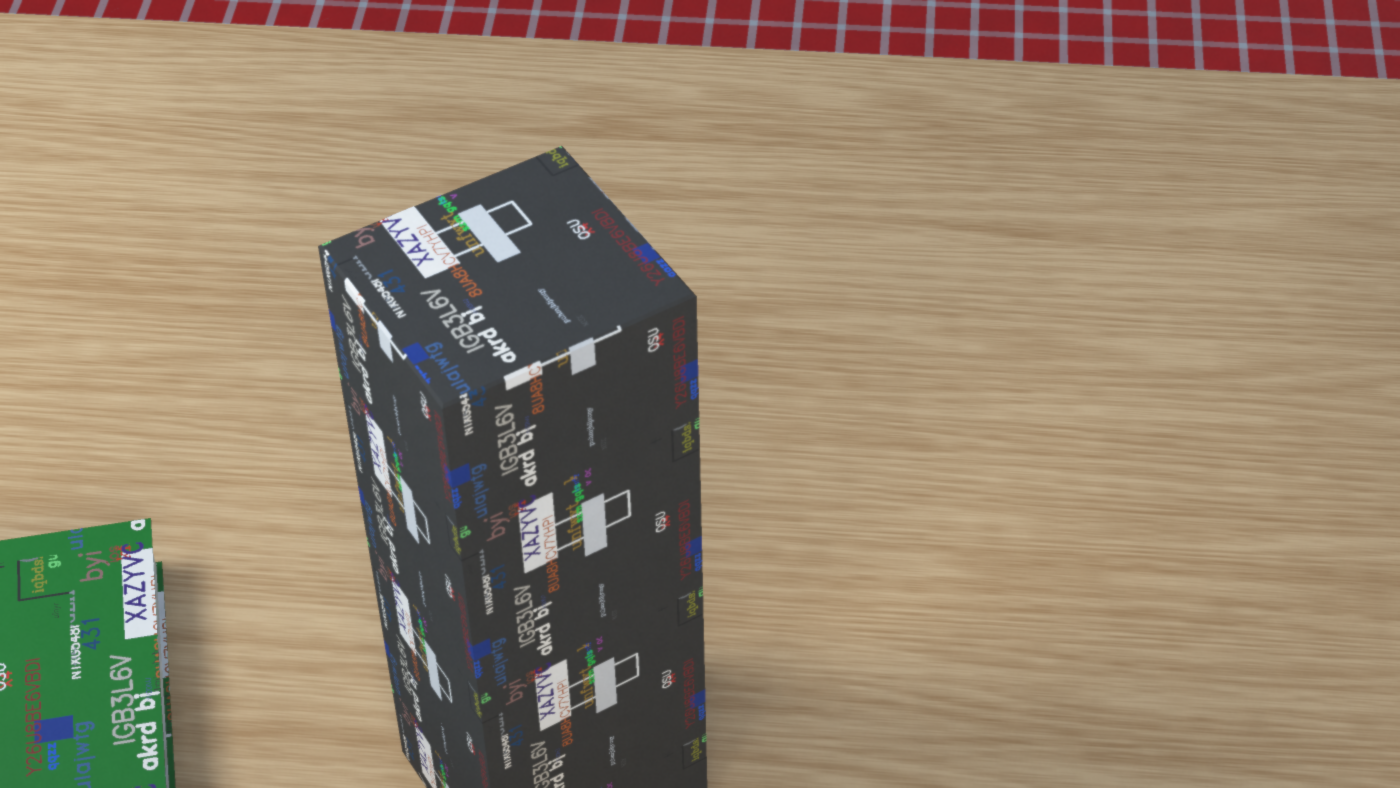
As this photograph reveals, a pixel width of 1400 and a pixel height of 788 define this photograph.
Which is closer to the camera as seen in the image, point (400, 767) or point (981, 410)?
point (400, 767)

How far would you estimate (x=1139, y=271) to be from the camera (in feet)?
3.210

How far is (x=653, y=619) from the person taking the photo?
734mm

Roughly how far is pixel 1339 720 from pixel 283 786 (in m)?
0.340

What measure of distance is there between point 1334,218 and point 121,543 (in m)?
0.473

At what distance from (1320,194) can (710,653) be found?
326mm

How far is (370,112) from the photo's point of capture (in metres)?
1.049

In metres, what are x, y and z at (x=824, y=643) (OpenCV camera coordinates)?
(0.041, 0.083, 0.858)

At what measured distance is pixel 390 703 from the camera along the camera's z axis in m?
0.844

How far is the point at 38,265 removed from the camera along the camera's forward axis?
38.95 inches

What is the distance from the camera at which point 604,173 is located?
1.021 meters

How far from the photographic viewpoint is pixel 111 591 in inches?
33.35

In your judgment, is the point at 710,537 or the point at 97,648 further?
the point at 710,537

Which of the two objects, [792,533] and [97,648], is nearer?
[97,648]

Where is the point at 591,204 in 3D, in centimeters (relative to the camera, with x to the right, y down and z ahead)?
(-2.8, -5.0, 67.6)

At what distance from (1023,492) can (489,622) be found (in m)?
0.271

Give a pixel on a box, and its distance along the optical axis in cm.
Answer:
[528, 482], 66.4 cm

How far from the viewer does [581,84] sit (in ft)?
3.475
